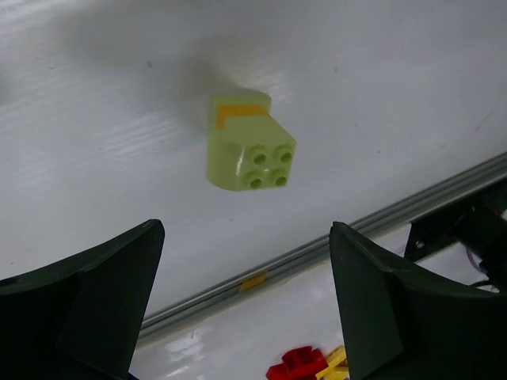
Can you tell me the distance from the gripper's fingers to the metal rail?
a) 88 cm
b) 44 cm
b) 44 cm

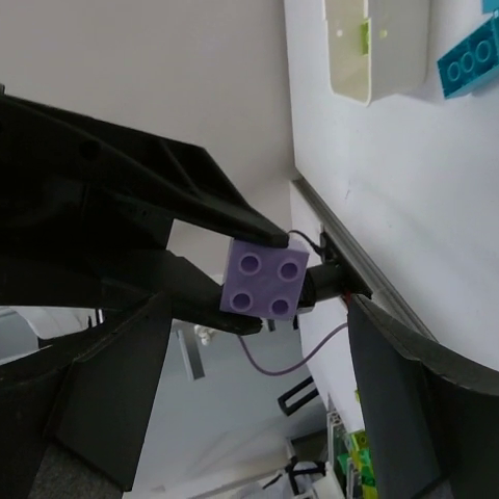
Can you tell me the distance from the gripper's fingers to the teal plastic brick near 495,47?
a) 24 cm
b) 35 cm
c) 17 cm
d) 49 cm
a) 24 cm

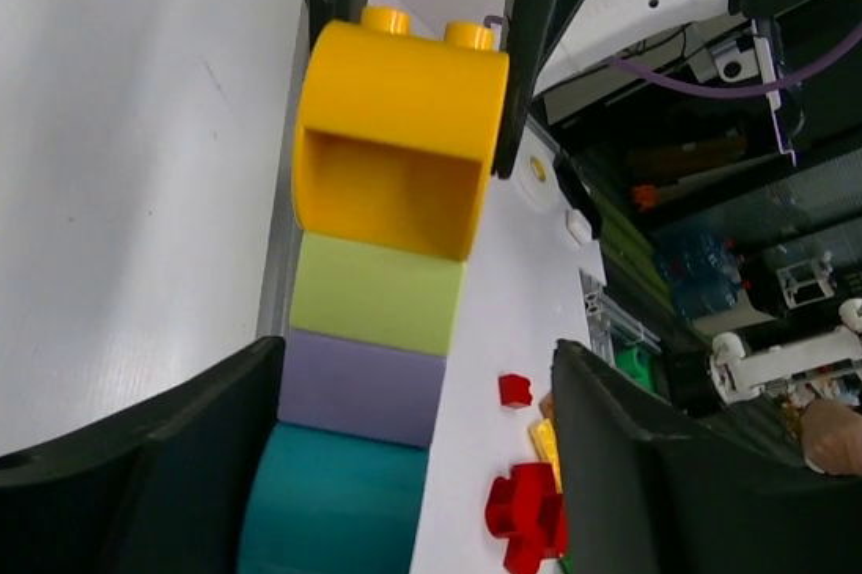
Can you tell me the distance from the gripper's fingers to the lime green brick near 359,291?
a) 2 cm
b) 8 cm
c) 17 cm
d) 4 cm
d) 4 cm

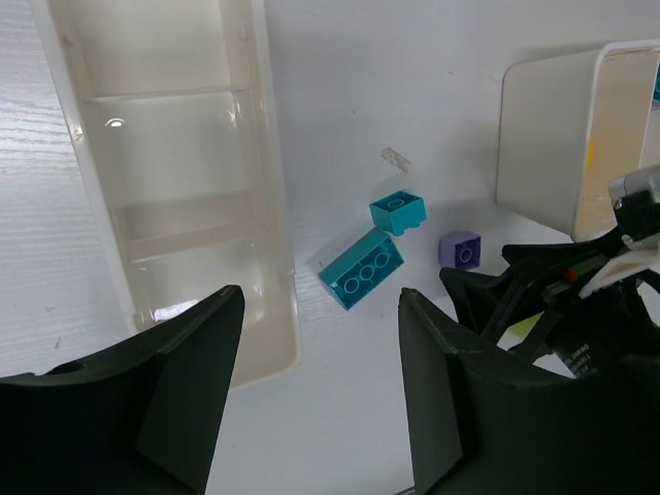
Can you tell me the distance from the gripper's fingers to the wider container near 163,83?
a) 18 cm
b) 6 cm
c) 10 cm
a) 18 cm

